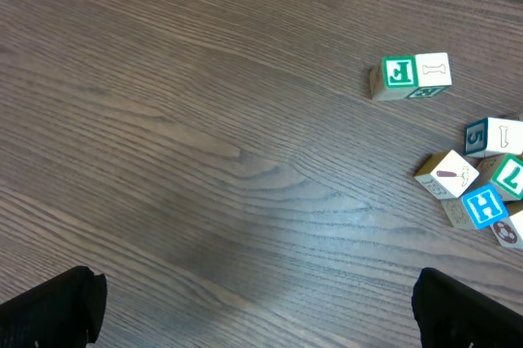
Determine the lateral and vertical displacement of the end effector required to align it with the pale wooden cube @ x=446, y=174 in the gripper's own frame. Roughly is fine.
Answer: right by 17 cm, down by 4 cm
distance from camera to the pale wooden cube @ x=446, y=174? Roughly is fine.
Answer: 26 cm
